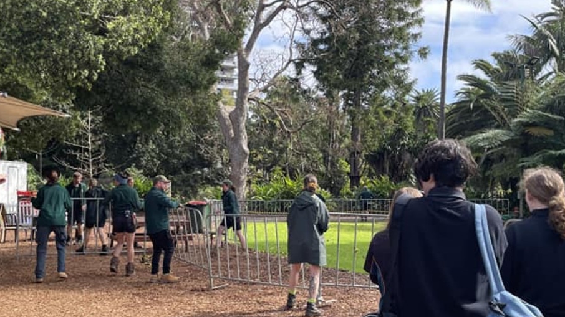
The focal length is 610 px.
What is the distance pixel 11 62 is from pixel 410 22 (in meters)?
15.8

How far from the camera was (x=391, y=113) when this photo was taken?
26971 millimetres

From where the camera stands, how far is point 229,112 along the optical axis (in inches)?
853

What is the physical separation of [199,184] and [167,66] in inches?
1163

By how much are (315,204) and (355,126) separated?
16790 millimetres

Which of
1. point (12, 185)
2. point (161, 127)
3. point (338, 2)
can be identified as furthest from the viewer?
point (12, 185)

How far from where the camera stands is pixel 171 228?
1355 cm

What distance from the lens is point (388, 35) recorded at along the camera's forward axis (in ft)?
69.4

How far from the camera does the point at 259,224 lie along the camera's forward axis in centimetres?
2487

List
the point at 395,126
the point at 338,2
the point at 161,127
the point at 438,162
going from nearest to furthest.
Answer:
the point at 438,162 → the point at 161,127 → the point at 338,2 → the point at 395,126

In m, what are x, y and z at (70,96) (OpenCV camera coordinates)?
(-3.79, -1.12, 10.81)

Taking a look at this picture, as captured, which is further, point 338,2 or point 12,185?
point 12,185

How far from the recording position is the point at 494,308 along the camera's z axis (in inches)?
96.8

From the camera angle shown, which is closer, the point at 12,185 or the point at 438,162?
the point at 438,162

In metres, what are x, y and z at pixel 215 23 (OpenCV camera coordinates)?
(-2.34, -4.71, 21.31)

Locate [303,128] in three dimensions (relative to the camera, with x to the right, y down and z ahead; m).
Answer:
(1.06, -1.52, 31.12)

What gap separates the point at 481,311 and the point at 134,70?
10.4m

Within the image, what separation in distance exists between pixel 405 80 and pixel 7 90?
16.5 meters

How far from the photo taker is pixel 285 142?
118 ft

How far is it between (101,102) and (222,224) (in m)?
3.53

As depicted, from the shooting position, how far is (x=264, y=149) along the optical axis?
138 ft

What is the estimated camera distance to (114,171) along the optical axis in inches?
1509

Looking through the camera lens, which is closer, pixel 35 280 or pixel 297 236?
pixel 297 236
